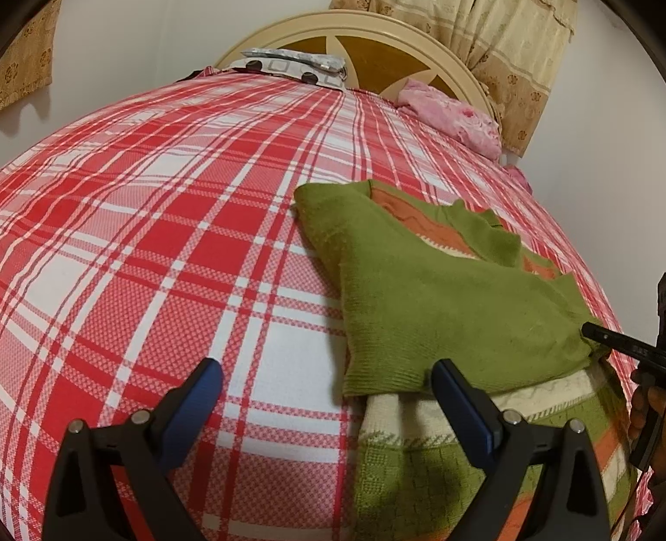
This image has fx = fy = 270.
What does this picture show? A gripper's jaws are in front of a bed with a red and white plaid cover, where a partly folded green knit garment with orange and cream bands lies near the edge.
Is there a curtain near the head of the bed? Yes, a patterned beige curtain hangs beside the headboard.
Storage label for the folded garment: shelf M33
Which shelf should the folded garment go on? Shelf M33
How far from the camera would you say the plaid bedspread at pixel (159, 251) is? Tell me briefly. The plaid bedspread at pixel (159, 251) has a depth from the camera of 14 centimeters.
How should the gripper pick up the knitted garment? Pinch a fold of the fabric gently and lift it slowly so the knit doesn't snag or stretch.
